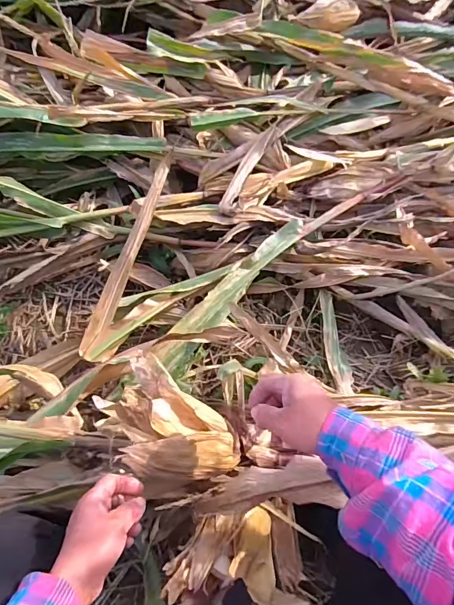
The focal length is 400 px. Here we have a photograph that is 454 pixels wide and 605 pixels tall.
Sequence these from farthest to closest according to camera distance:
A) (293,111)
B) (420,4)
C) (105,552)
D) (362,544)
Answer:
(420,4) → (293,111) → (105,552) → (362,544)

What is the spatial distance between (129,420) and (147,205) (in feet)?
1.259

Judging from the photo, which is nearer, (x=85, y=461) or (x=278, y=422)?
(x=278, y=422)

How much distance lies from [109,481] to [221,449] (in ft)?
0.508

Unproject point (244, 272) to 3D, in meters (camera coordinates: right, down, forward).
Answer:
(0.035, -0.061, 0.789)

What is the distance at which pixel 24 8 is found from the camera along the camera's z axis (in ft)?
3.572

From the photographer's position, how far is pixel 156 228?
0.862 meters

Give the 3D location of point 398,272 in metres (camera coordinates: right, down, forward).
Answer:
(0.343, -0.060, 0.799)

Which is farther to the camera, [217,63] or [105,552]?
[217,63]

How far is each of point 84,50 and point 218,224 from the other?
21.74 inches

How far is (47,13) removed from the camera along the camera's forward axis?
99.3 cm

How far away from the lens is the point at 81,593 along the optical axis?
35.1 centimetres

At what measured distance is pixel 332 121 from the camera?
998mm

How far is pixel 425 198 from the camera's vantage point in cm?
88.3

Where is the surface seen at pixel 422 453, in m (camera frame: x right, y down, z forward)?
(0.156, 0.121, 0.325)

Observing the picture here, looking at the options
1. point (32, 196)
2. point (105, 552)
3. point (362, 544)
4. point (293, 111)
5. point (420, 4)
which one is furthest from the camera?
point (420, 4)

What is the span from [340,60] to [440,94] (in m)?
0.247

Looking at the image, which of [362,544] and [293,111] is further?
[293,111]

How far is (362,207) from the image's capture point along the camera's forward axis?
88.7 centimetres

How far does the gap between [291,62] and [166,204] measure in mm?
529

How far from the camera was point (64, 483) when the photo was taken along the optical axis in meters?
0.577

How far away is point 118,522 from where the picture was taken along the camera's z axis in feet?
1.284

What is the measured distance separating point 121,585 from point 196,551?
0.302m
